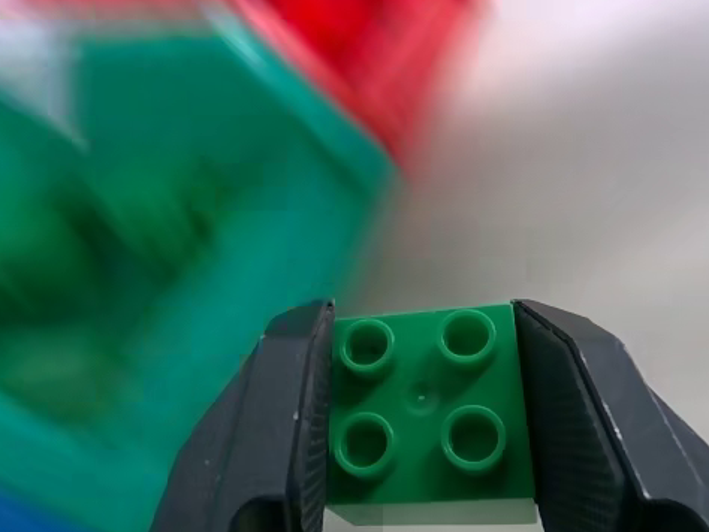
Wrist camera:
1. What's the difference between how far the surface at (235, 39) is and how far the surface at (433, 423) is from the camera (mm)? Use a full sentence.
Compared with the surface at (433, 423), the surface at (235, 39) is farther from the lens by 80 mm.
2. distance from camera to the green studded block at (421, 402) (mm)? Use a full sentence.
Looking through the camera, the green studded block at (421, 402) is about 84 mm away.
3. Is it the surface at (630, 422) or the surface at (555, 320) that's closer to the camera? Use a full sentence.
Comparing how far the surface at (630, 422) and the surface at (555, 320) are from the camera, the nearer is the surface at (630, 422).
4. Is the gap between the camera and the surface at (516, 429) smaller than 50 mm?
no
5. Could you estimate how far the surface at (492, 339) is from the camera (mm)? Use a full sentence.
The surface at (492, 339) has a depth from the camera of 85 mm.
6. Please give distance of the green studded block at (421, 402) from the surface at (516, 429). Measure in mm. Use a full sentence.
In the real scene, the green studded block at (421, 402) and the surface at (516, 429) are separated by 14 mm, point to point.
7. Checking: how far is the surface at (555, 320) from the surface at (235, 39) (mm)? Use a full sentence.
A string stretched from the surface at (555, 320) to the surface at (235, 39) would measure 123 mm.
8. How far from the camera would you say the surface at (518, 428) is (mm)? Tell me briefly.
The surface at (518, 428) sits 79 mm from the camera.
